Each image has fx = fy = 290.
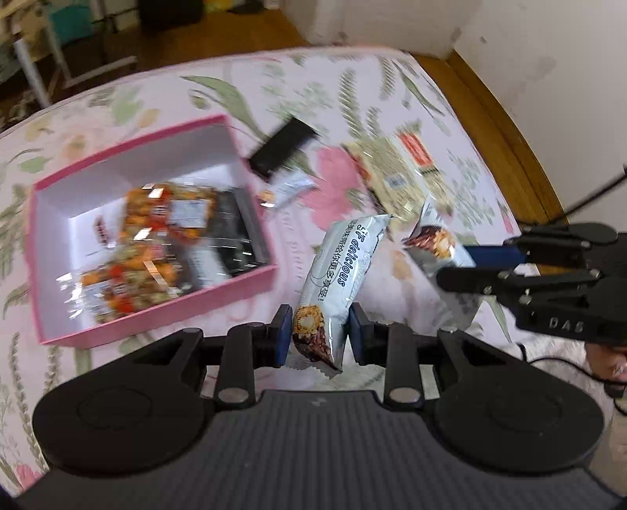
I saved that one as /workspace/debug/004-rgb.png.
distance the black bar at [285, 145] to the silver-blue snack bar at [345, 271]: 33 cm
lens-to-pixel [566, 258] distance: 16 cm
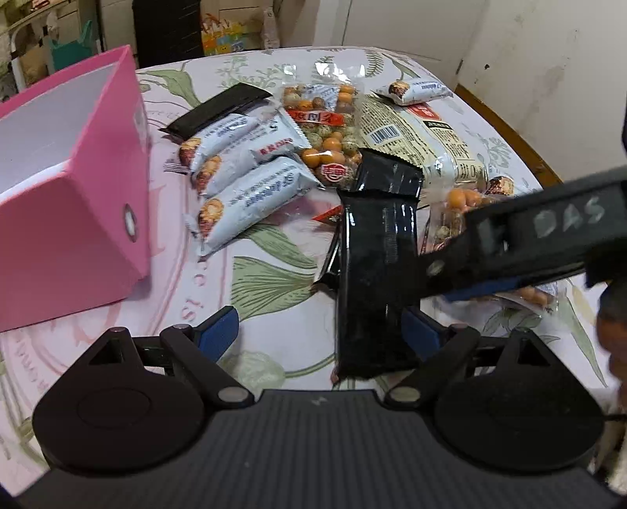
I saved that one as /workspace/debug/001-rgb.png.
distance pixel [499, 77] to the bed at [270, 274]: 177 cm
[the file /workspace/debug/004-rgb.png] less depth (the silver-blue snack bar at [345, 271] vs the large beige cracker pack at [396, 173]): the silver-blue snack bar
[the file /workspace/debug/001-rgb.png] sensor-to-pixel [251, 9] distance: 132 cm
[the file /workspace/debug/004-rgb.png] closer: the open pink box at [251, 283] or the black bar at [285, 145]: the open pink box
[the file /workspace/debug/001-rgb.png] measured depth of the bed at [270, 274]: 20 cm
